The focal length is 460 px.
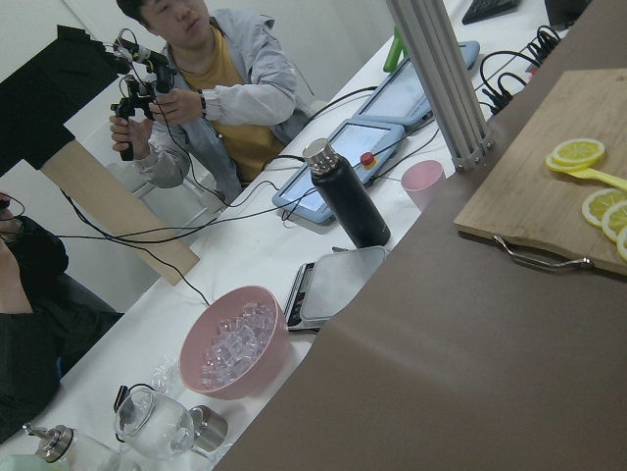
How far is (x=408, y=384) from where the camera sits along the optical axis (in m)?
0.512

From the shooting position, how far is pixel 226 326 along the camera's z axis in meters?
0.805

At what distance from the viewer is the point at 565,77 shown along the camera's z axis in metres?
0.703

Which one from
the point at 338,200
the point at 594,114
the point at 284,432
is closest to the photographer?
the point at 284,432

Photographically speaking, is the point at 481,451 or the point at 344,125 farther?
the point at 344,125

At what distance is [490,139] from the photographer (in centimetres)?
69.1

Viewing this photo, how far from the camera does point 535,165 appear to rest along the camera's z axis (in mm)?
611

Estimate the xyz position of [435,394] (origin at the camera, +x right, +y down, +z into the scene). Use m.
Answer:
(0.130, 0.167, 0.487)

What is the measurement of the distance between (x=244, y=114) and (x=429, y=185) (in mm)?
644

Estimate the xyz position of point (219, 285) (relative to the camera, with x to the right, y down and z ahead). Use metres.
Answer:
(-0.213, 0.106, 1.029)

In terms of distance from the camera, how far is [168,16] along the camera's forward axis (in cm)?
120.5

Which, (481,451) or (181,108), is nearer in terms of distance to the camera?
(481,451)

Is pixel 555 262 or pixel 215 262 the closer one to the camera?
pixel 555 262

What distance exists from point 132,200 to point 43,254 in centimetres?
50.9

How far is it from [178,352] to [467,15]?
1.140 meters

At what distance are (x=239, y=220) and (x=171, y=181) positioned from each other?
0.999ft

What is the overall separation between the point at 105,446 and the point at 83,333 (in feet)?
1.850

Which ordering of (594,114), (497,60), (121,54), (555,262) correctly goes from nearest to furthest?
(555,262) → (594,114) → (121,54) → (497,60)

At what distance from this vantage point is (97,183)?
965mm

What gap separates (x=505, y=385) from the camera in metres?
0.457

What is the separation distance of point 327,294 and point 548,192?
1.213ft

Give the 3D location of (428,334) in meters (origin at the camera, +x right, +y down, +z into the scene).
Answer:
(0.136, 0.114, 0.541)

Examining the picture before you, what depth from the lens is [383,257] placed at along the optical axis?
2.488 ft
